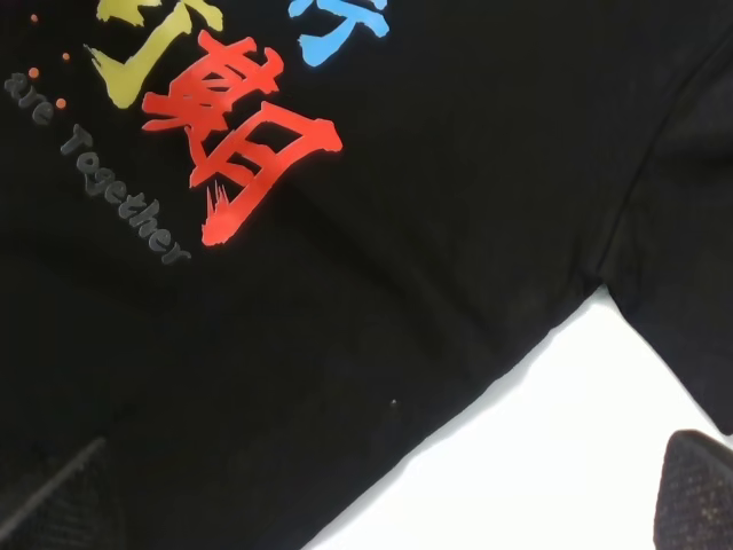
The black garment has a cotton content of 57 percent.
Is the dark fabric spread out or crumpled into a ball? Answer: Spread out.
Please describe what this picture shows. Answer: A black garment printed with colourful brush-style characters and grey lettering lies on a white surface, with dark textured gripper tips at the lower corners.
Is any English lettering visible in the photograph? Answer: Yes, there is.
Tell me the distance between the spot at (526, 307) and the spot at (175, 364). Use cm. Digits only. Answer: 13.7
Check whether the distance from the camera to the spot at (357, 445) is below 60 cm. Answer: yes
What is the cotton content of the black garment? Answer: The cotton content of the black garment is 57 percent.
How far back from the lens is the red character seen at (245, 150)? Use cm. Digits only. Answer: 26.7
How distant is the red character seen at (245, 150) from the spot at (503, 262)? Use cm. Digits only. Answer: 10.8
